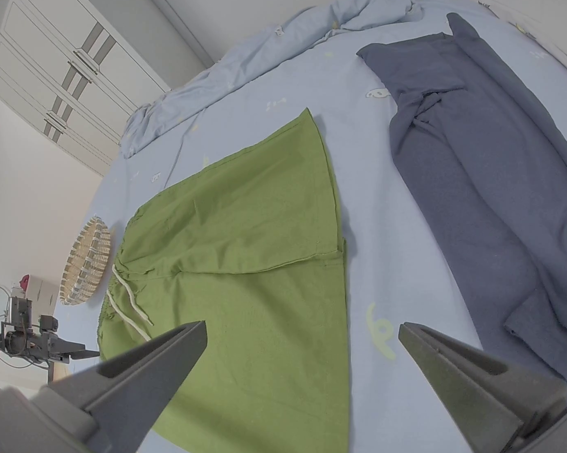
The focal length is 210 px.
Question: I'd like the distance from the camera to the point at column 235, row 376.
[A] 13.5 cm
[B] 20.3 cm
Answer: B

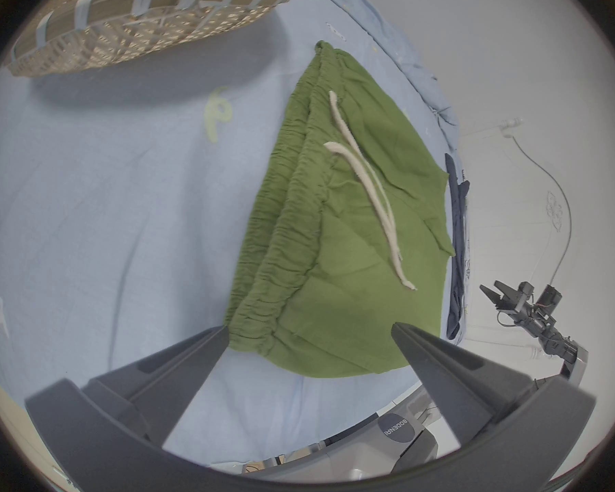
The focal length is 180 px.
Question: I'd like the distance from the camera to the point at column 213, row 315.
[A] 9.9 cm
[B] 4.6 cm
[C] 1.0 cm
[D] 2.2 cm
Answer: A

